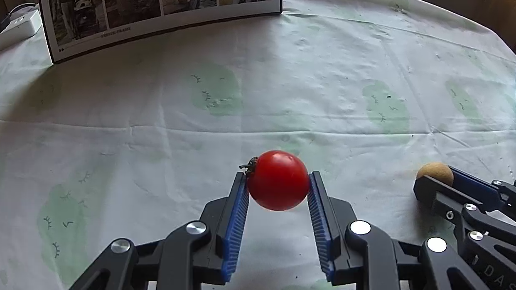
[request] To nest the kiwi onto the red tomato at pixel column 278, row 181, which horizontal direction must the kiwi move as the camera sees it: left or right?
[reply] left
[request] Placing cropped thumbnails of the kiwi and the red tomato at pixel column 278, row 181 side by side in their original left-to-right order, which would be at the left end, the kiwi or the red tomato at pixel column 278, row 181?
[reply] the red tomato
